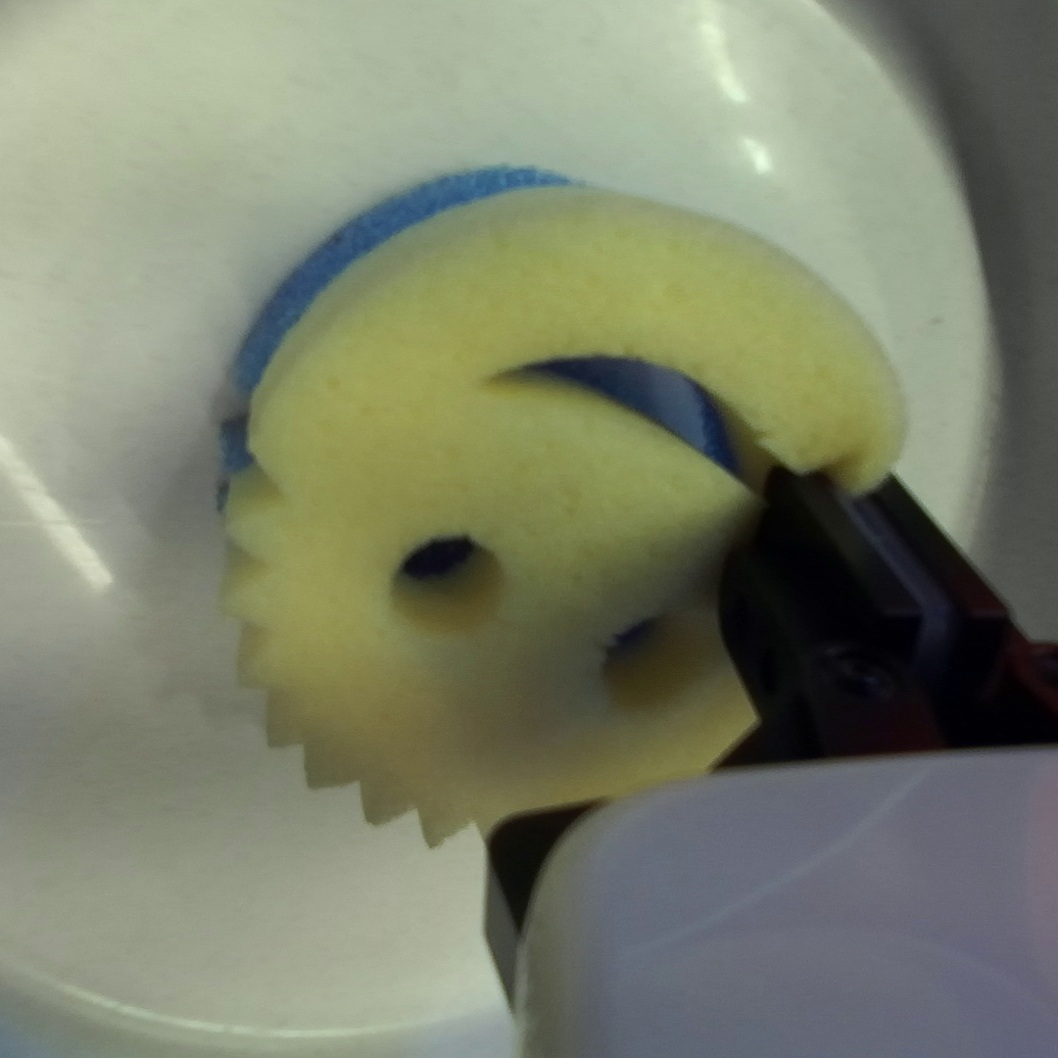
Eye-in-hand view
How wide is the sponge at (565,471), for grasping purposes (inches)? 2.9 in
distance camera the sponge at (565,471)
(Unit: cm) 13.9 cm
